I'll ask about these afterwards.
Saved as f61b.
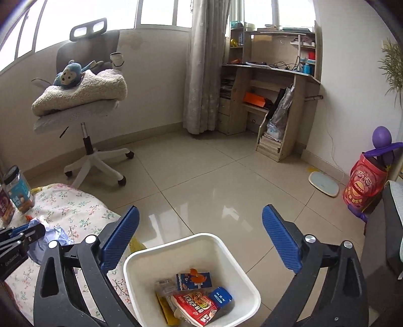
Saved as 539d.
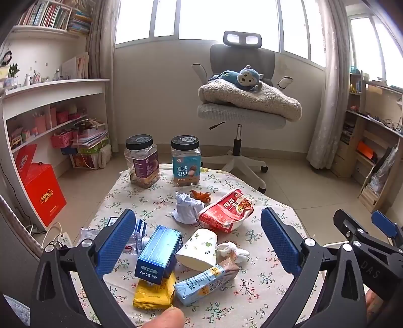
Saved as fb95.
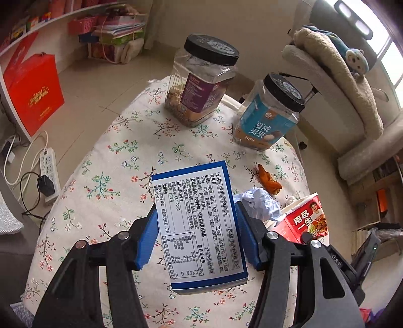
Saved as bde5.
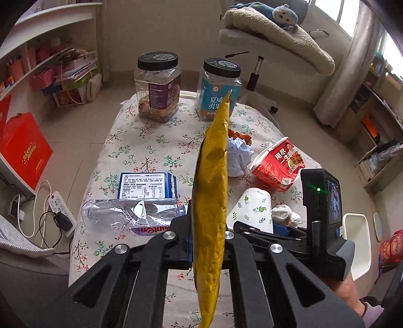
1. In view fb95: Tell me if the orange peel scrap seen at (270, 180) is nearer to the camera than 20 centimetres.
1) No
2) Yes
1) No
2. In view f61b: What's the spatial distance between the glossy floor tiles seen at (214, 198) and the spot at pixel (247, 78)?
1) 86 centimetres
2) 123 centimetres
2) 123 centimetres
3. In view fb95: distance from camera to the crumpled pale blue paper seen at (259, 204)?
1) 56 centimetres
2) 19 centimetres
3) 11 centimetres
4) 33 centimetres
2) 19 centimetres
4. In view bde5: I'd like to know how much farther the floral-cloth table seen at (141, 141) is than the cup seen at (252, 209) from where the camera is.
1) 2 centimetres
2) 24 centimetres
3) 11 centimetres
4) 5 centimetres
3) 11 centimetres
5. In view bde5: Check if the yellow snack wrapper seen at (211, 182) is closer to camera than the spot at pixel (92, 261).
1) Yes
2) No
1) Yes
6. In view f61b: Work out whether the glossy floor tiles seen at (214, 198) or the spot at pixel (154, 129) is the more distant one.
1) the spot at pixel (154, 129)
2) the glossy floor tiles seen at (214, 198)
1) the spot at pixel (154, 129)
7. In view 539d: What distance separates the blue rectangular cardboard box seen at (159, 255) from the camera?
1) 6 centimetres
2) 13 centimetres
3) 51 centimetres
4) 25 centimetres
4) 25 centimetres
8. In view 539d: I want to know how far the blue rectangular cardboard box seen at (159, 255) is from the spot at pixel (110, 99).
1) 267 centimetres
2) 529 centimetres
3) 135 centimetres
3) 135 centimetres
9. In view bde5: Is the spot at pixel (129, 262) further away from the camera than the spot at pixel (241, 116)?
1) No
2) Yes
1) No
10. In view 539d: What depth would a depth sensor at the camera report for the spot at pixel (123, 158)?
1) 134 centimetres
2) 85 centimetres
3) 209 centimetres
1) 134 centimetres
